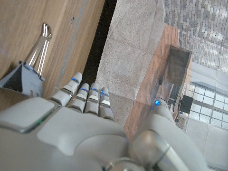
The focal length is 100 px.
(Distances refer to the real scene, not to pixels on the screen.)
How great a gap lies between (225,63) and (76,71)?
2.470ft

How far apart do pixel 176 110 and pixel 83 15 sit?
0.530 meters

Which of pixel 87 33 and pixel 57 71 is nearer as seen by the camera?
pixel 57 71

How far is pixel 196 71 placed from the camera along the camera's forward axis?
0.545m

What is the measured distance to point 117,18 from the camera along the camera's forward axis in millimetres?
503

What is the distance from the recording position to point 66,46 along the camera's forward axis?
0.237 metres

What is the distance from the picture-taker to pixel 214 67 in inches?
22.18

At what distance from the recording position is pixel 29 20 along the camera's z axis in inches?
4.71

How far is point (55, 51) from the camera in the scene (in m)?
0.195

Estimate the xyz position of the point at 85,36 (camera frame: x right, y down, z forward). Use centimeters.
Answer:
(-9.9, -15.7, 36.6)

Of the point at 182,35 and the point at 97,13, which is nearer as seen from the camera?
the point at 97,13

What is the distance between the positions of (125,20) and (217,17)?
516 mm

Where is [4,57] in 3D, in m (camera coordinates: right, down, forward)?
(-0.109, -0.025, 0.102)

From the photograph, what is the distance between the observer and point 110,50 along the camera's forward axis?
48.6 cm

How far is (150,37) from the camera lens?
1.708 ft

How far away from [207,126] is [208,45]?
388mm
